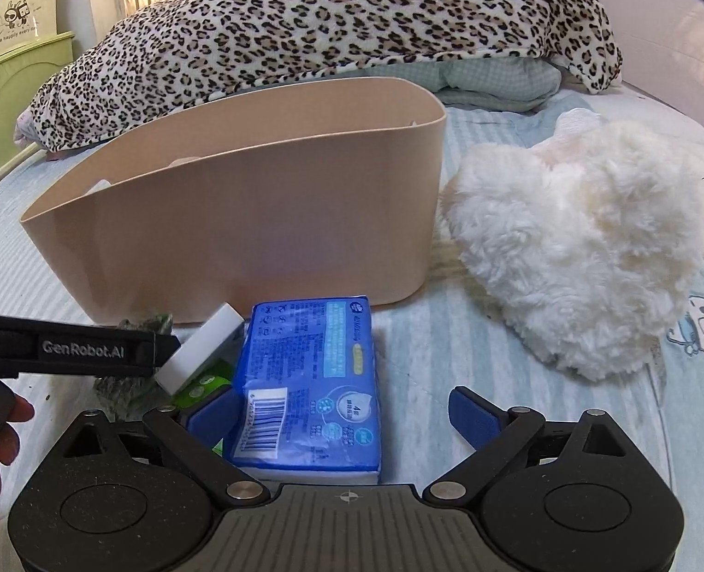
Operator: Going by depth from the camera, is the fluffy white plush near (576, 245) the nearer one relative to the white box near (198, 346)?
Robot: yes
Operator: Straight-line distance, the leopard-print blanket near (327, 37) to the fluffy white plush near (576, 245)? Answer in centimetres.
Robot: The distance is about 56.6 centimetres.
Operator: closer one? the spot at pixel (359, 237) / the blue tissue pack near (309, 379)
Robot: That would be the blue tissue pack near (309, 379).
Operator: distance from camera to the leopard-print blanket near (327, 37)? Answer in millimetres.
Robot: About 494 millimetres.
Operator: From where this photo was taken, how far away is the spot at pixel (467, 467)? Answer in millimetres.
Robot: The depth is 63 millimetres.
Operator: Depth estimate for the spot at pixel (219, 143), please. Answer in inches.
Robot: The spot at pixel (219, 143) sits about 12.4 inches away.
